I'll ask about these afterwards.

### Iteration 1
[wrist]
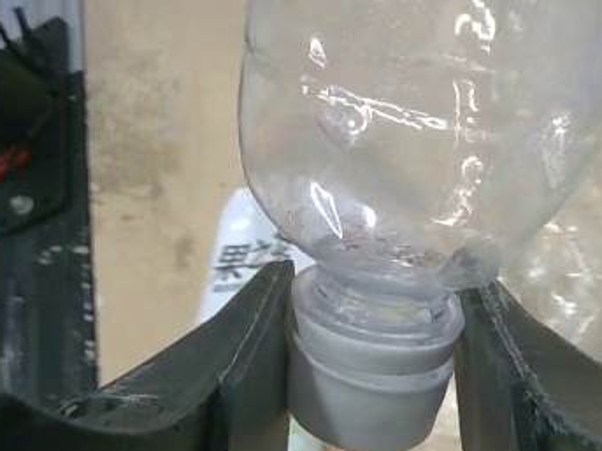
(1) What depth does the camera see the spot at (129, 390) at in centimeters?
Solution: 8.3 centimeters.

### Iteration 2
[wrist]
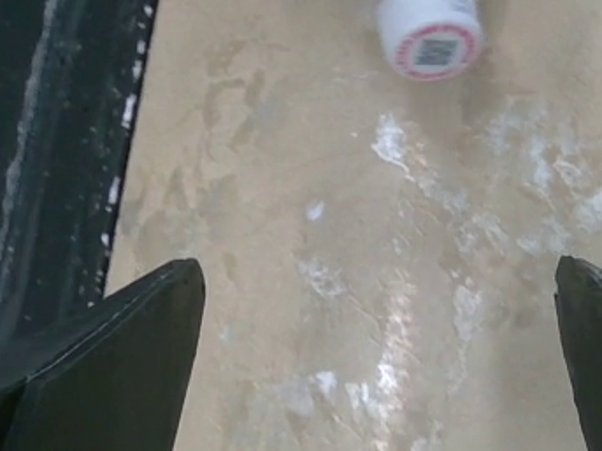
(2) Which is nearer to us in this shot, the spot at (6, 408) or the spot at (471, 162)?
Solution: The spot at (6, 408).
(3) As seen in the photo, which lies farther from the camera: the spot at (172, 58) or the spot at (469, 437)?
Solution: The spot at (172, 58).
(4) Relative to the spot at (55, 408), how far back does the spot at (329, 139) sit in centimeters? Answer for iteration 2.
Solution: 23.6 centimeters.
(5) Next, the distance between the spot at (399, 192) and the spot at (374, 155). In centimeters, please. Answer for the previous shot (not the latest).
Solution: 0.7 centimeters.
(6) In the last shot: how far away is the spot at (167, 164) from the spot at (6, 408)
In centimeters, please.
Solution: 28.5 centimeters.
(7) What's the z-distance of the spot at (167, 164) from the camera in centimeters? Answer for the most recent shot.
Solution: 35.9 centimeters.
